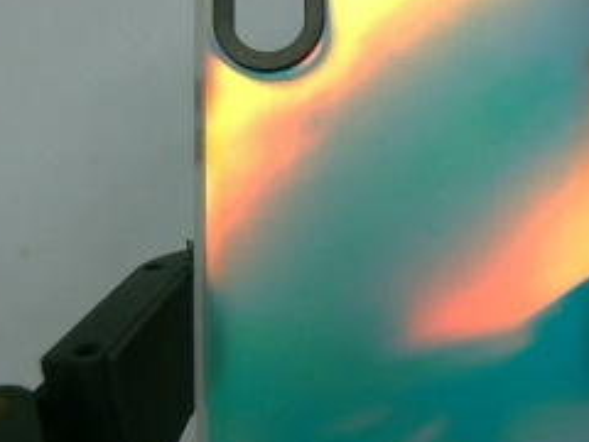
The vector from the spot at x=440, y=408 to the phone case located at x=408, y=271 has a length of 2.2 cm.
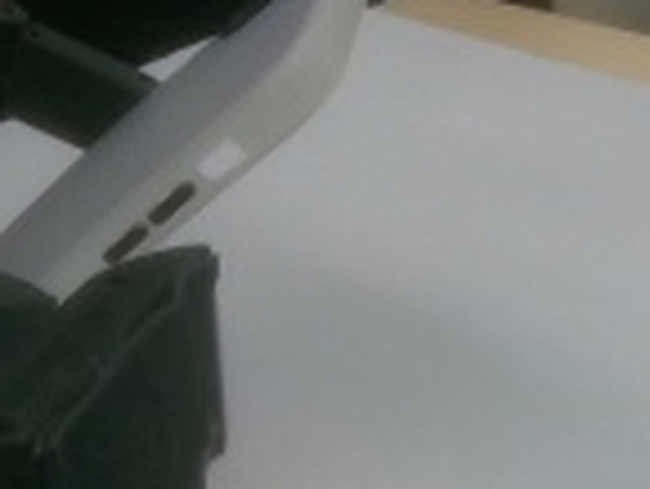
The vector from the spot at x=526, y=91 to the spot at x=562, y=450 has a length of 25.7 cm.
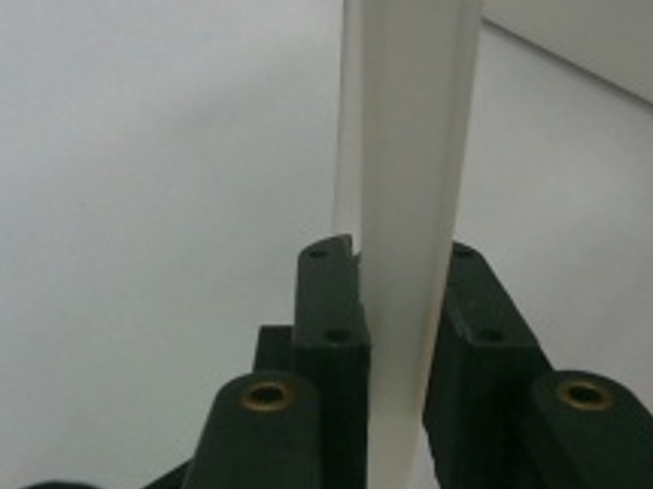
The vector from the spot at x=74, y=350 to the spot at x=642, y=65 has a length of 24.9 cm.
